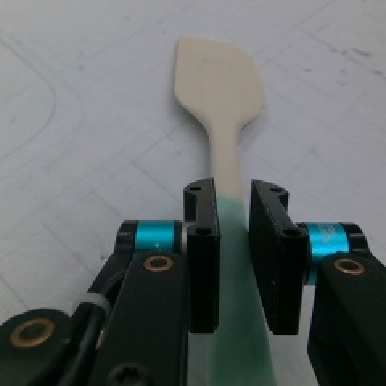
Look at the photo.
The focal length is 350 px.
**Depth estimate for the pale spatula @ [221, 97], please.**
15.1 centimeters.

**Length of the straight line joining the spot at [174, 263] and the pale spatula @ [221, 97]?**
9.9 centimeters.

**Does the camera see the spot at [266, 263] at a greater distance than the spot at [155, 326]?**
Yes.

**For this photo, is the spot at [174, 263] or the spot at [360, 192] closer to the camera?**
The spot at [174, 263].

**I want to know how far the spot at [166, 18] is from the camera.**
19.1 centimeters.

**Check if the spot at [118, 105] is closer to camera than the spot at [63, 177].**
No.

